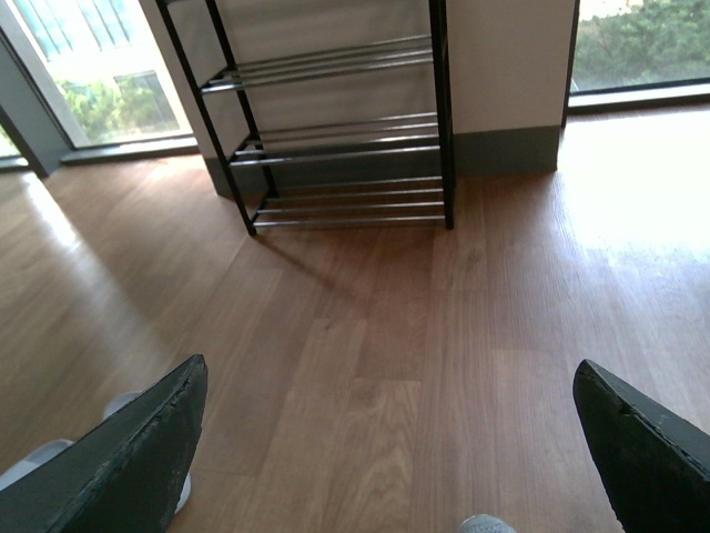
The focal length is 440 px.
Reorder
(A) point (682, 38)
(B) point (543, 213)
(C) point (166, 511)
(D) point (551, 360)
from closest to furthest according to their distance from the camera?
(C) point (166, 511), (D) point (551, 360), (B) point (543, 213), (A) point (682, 38)

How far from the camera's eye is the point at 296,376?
0.729m

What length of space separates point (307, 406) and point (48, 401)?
48.4 centimetres

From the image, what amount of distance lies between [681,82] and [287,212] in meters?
1.202

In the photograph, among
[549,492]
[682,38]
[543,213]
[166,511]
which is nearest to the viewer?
[166,511]

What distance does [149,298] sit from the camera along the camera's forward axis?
96.4 centimetres

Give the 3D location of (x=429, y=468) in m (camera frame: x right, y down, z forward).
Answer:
(0.097, 0.257, 0.575)

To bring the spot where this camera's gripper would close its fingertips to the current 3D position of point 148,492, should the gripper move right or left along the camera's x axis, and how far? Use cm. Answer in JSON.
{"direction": "left", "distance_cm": 4.4}

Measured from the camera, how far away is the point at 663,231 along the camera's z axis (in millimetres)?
838

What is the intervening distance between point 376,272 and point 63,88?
1.546 metres

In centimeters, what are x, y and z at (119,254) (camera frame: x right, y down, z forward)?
(-60.7, -4.3, 113.0)

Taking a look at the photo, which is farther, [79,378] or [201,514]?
[79,378]

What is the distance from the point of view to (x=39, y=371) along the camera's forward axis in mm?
843

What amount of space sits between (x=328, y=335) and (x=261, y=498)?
28.7 centimetres

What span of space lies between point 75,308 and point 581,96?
1.485m

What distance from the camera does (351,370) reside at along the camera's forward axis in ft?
2.364

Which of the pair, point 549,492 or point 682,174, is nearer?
point 549,492

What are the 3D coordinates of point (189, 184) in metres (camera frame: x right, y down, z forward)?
(-0.525, -0.275, 1.393)

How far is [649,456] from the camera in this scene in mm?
76

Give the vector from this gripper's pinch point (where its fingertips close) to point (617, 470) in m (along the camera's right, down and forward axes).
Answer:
(0.043, 0.016, -0.016)

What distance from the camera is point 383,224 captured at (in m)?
1.026

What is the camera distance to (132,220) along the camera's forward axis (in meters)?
1.267

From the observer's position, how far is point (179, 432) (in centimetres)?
8.4

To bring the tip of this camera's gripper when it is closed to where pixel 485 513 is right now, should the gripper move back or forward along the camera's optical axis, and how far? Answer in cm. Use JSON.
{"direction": "forward", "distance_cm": 42.2}

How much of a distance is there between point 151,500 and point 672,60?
1.634 metres

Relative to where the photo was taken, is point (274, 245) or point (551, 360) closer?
point (551, 360)

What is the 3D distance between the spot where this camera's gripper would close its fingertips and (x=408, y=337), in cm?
66.2
